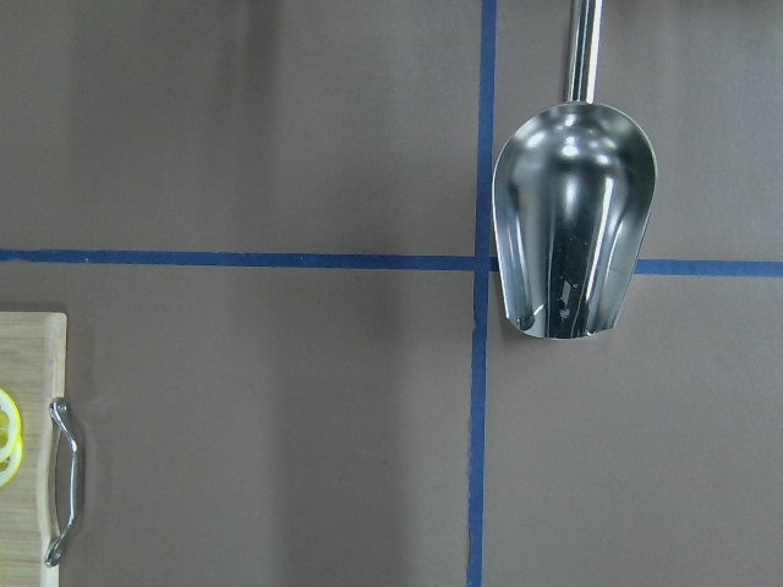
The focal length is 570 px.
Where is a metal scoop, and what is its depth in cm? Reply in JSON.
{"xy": [575, 171], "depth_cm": 34.8}
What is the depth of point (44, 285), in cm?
42.1
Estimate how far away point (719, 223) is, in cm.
37.3
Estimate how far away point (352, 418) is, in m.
0.39
